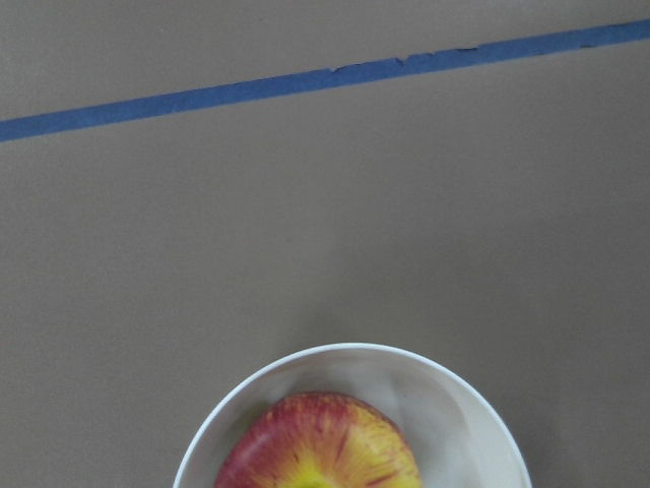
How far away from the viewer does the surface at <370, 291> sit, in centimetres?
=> 21 centimeters
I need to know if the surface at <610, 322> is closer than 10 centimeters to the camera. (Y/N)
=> N
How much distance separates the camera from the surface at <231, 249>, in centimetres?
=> 21 centimeters
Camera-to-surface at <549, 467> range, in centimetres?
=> 20 centimeters
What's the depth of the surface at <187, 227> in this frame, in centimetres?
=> 21 centimeters
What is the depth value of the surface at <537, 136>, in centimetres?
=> 22 centimeters
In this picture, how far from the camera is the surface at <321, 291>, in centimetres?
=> 21 centimeters
